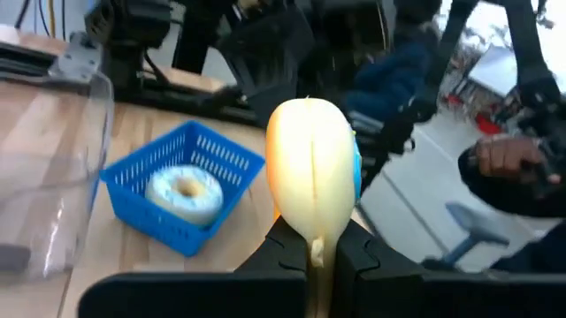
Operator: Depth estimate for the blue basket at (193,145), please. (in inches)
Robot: 14.8 inches or so.
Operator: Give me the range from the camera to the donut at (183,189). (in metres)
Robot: Estimated at 0.314 metres.
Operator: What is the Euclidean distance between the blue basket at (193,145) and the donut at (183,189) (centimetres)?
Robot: Straight line: 8.1 centimetres.
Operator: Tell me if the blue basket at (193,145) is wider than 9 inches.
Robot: No
